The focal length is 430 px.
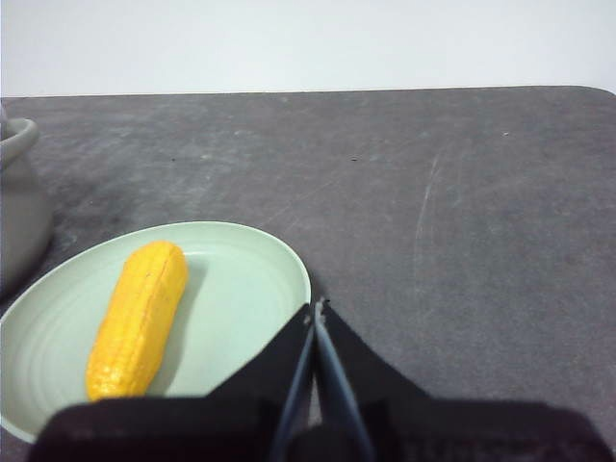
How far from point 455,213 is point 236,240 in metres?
0.20

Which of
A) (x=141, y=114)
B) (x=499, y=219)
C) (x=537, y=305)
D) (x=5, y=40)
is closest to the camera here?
(x=537, y=305)

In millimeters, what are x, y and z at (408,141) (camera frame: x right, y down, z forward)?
(117, -111, 546)

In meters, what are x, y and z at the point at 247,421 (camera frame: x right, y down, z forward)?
(-0.008, 0.024, 0.054)

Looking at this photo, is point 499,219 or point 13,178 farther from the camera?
point 499,219

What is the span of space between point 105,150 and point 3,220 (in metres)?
0.30

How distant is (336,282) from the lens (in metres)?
0.33

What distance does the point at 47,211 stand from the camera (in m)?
0.36

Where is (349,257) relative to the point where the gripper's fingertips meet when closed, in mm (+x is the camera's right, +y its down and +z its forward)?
(28, -3, 220)

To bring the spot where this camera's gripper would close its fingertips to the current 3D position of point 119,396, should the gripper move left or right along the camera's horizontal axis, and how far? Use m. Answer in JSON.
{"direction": "left", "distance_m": 0.100}

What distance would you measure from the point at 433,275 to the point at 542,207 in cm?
14.7

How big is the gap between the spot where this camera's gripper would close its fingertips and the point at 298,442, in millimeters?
64

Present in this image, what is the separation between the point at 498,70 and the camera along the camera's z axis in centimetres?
69.8

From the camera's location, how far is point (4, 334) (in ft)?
0.89

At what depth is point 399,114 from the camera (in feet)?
2.09

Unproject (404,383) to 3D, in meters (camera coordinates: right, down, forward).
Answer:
(0.017, 0.030, 0.085)

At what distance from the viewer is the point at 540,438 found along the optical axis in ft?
0.17

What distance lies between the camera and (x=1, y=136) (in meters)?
0.31

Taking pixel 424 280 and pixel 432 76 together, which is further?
pixel 432 76

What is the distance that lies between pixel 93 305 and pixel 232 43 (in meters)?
0.56

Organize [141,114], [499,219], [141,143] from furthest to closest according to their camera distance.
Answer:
[141,114], [141,143], [499,219]

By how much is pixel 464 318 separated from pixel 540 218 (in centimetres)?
15.0

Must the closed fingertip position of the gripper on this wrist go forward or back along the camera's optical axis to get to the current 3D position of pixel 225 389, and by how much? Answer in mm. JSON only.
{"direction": "back", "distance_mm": 52}

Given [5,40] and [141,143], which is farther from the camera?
[5,40]

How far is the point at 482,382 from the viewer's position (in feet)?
0.81

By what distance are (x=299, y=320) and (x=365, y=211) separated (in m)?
0.30

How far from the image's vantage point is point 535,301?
0.30 m
